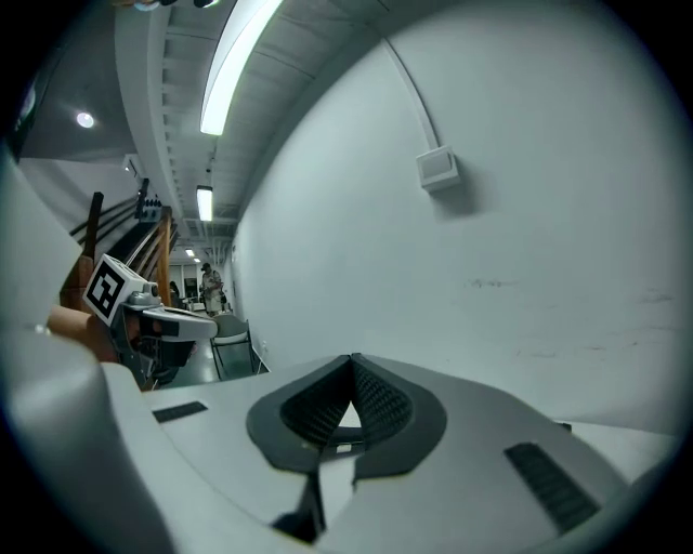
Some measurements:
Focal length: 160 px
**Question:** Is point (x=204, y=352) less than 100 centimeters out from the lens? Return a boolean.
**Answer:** false

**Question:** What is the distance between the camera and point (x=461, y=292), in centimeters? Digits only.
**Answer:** 31.0

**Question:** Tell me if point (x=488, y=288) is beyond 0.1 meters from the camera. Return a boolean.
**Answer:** true

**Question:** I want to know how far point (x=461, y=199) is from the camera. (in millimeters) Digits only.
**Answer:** 296

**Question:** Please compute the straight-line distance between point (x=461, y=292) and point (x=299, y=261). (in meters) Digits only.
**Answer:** 0.720

